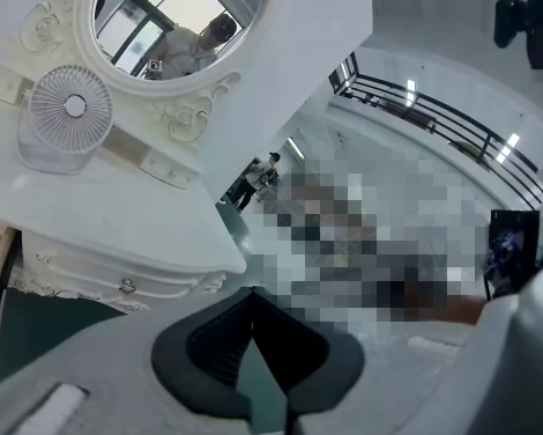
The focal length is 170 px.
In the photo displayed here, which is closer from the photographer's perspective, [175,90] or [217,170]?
[175,90]

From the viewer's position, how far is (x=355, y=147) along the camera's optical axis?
10.094 ft

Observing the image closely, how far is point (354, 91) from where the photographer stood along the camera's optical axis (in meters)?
2.851

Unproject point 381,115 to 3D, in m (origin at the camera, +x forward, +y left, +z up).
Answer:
(2.237, -1.745, 1.542)

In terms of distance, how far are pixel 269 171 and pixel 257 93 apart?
3.006 meters

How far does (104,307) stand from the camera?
1.120 feet

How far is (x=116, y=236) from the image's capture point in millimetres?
223

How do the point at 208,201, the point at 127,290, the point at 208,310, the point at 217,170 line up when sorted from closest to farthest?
the point at 208,310, the point at 127,290, the point at 208,201, the point at 217,170

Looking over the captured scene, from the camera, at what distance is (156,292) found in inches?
12.84

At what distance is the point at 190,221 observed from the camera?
434 mm

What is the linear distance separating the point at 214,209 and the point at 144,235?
13.04 inches

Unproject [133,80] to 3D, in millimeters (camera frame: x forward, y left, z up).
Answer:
(308, 372, 371)

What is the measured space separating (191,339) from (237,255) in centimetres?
44.8

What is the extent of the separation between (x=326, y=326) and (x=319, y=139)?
429.3 centimetres

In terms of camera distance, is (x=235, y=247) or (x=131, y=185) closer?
(x=131, y=185)

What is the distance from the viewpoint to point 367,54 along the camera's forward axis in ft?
7.834

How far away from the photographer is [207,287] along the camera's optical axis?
0.476 meters

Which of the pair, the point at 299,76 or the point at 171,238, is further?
the point at 299,76

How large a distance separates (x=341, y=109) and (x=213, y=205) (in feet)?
9.949

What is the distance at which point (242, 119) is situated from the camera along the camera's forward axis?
615 mm

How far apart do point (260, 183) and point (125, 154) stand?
3.266 m

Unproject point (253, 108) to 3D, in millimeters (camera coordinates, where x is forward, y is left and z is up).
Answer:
(607, 65, 428)

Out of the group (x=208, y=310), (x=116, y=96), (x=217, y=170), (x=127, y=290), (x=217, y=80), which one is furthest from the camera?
(x=217, y=170)
